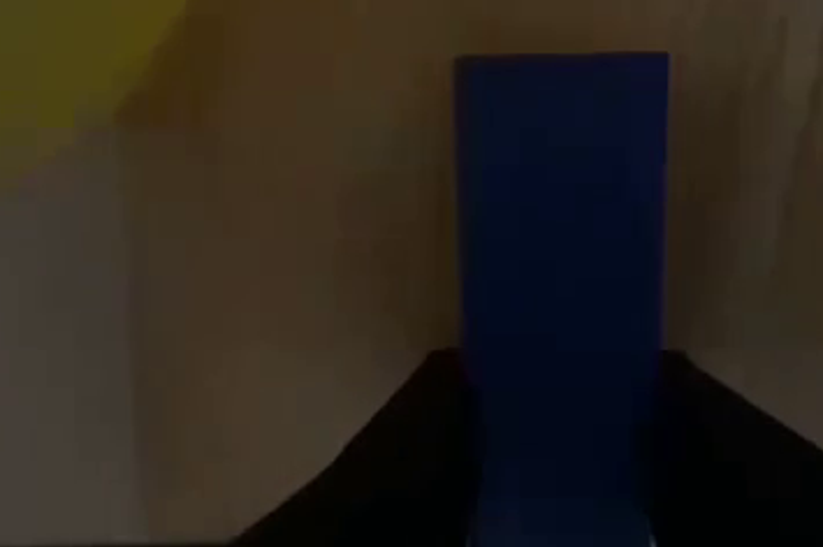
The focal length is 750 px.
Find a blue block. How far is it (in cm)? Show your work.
Location: (562, 117)
Edges: (464, 337), (659, 337)
Span in pixels = 659 - 464 = 195 px
Physical span ≈ 2.3 cm
Distance = focal length × physical span / span in pixels = 750 × 2.3 / 195 = 8.8 cm
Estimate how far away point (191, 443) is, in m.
0.121
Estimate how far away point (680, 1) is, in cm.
10.0
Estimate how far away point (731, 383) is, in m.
0.116
